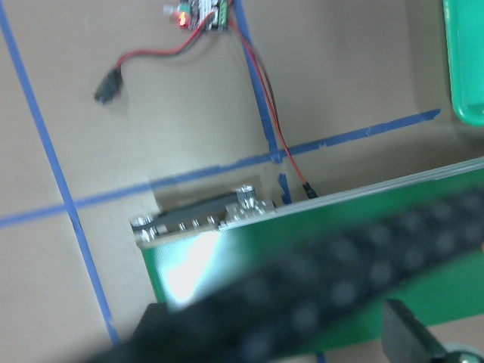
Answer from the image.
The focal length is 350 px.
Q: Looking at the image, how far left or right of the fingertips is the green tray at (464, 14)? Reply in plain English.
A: Lining my fingers up with the green tray at (464, 14) takes a sideways move of 220 millimetres to the right.
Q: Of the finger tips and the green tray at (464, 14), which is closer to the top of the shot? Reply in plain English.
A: The green tray at (464, 14) is closer to the top edge than the finger tips.
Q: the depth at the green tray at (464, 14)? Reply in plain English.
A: Relative to the camera, the green tray at (464, 14) sits at a depth of 366 millimetres.
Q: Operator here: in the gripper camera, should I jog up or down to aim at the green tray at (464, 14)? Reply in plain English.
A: In the wrist camera frame, the gripper points at the green tray at (464, 14) by going up.
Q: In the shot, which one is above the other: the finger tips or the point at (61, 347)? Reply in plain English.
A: The finger tips appear above the point at (61, 347) in the shot.
